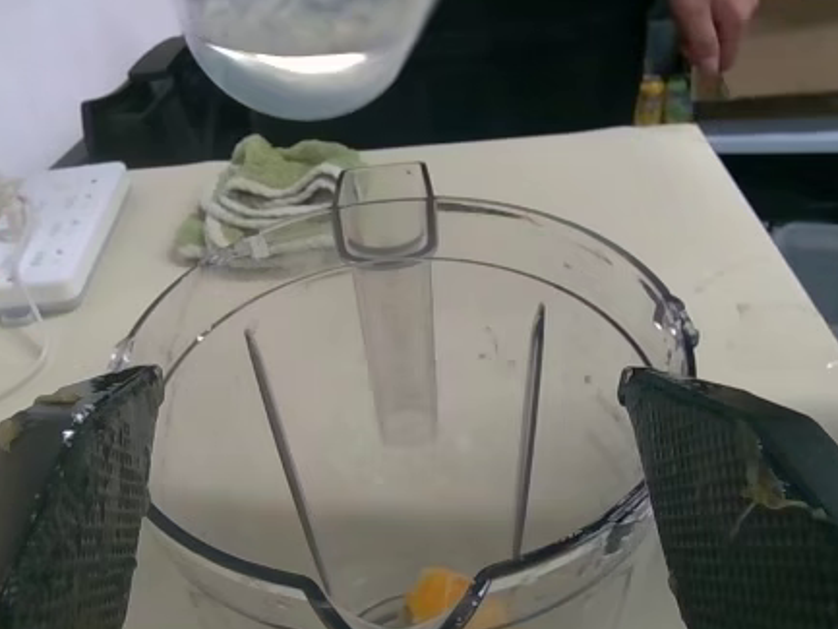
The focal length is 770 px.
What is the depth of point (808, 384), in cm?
38.7
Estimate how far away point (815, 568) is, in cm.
6.4
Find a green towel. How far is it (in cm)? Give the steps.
Pixel: (271, 184)
Endpoints: (195, 211), (347, 148)
Size in pixels = sqrt((347 - 195)^2 + (211 - 148)^2) = 165 px
Real size ≈ 13.7 cm
Distance = focal length * real size / size in pixels = 770 * 13.7 / 165 = 63.9 cm
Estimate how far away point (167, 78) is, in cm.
110.3
